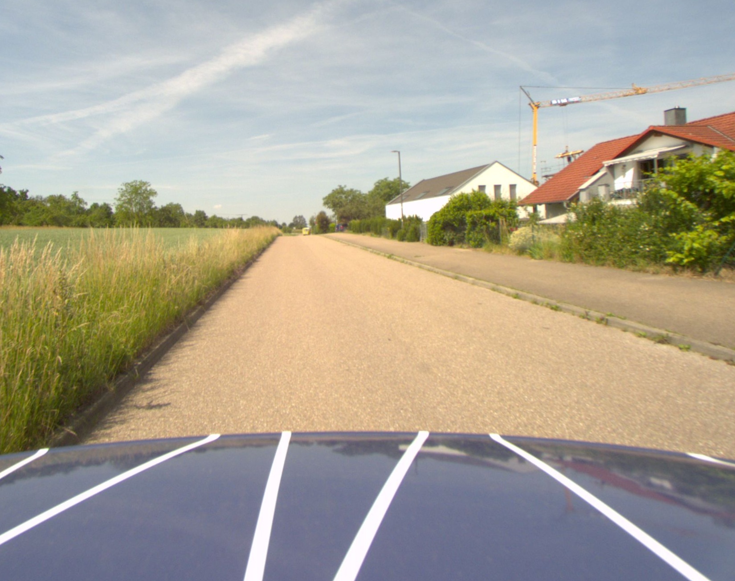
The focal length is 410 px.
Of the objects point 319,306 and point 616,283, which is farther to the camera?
point 616,283

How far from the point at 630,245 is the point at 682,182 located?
176cm

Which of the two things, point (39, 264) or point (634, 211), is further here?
point (634, 211)

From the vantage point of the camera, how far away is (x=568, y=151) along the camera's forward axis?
5180 centimetres

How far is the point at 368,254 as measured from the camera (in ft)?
70.1

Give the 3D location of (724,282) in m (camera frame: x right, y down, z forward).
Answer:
(6.50, -0.27, 9.18)

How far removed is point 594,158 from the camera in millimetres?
27246

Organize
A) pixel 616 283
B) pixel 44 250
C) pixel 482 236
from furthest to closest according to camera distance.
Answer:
pixel 482 236 → pixel 44 250 → pixel 616 283

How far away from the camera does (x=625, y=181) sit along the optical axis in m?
24.0

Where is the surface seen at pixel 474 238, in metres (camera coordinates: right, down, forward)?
(4.59, -2.45, 19.42)

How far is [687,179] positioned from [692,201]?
0.51 m

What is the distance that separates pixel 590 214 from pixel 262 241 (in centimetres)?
1729

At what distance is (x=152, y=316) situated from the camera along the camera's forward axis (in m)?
5.05

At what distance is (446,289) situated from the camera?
413 inches

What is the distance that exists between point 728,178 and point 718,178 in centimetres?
42

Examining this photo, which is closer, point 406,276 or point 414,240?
point 406,276

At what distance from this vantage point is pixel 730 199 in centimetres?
863

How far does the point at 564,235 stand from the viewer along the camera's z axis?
13276 millimetres

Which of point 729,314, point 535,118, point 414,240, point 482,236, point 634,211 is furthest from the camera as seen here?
point 535,118

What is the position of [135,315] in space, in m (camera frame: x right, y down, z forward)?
(-2.92, 0.34, 4.73)

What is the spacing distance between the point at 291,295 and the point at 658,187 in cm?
821

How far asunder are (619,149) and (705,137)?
587 cm

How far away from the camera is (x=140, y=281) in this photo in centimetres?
589
